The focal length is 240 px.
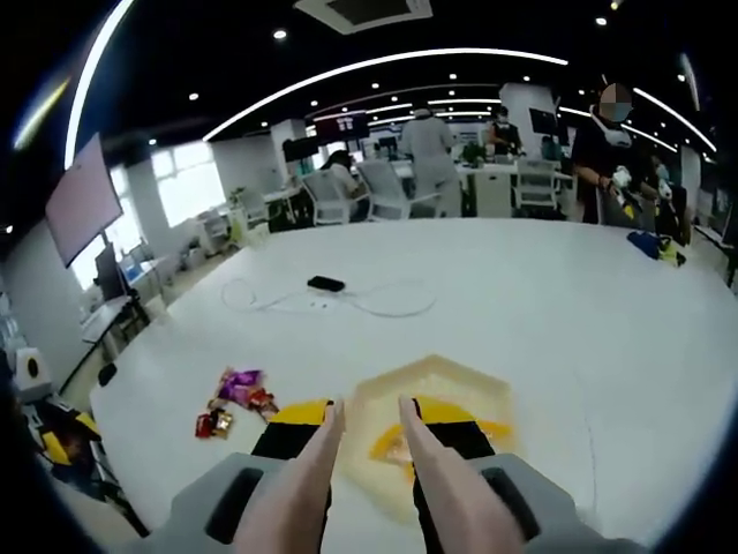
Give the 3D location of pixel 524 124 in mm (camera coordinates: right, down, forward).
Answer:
(2992, -3209, 3353)

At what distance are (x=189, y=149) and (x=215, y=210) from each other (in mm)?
1765

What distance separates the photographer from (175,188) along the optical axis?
3495 mm

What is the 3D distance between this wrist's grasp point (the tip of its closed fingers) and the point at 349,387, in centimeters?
23.2

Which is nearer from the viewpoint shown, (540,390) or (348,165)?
(540,390)

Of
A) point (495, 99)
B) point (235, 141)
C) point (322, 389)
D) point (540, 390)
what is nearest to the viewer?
point (540, 390)

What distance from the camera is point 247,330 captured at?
500 millimetres

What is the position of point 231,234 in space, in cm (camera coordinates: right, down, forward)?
(-257.8, -93.0, 384.7)

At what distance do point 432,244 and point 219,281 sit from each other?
0.78m

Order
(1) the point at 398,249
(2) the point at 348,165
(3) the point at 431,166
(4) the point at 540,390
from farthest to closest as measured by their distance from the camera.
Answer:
1. (2) the point at 348,165
2. (3) the point at 431,166
3. (1) the point at 398,249
4. (4) the point at 540,390

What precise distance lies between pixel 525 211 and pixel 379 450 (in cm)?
276.9

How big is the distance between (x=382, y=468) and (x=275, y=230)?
150.23 inches

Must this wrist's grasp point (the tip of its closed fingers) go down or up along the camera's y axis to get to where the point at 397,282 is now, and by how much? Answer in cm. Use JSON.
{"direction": "up", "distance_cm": 6.4}

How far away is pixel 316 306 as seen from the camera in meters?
0.54

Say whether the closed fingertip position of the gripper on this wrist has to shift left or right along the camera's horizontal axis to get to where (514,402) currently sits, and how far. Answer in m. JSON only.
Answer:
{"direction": "right", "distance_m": 0.173}

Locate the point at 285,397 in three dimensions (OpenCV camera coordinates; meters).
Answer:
(-0.135, 0.171, 0.331)

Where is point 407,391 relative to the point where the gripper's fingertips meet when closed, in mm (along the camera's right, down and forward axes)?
(35, 86, 177)

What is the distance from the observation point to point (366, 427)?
0.26m

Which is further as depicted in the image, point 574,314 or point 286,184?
point 286,184

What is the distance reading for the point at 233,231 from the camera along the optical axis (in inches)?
148.00

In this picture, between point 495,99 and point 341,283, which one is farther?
point 495,99

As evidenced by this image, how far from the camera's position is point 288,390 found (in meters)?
0.34

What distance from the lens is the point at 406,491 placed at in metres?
0.18

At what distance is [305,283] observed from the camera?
645mm

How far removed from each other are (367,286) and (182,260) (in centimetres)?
500.0

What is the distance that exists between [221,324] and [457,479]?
64.3 centimetres

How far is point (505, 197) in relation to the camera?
222.0cm
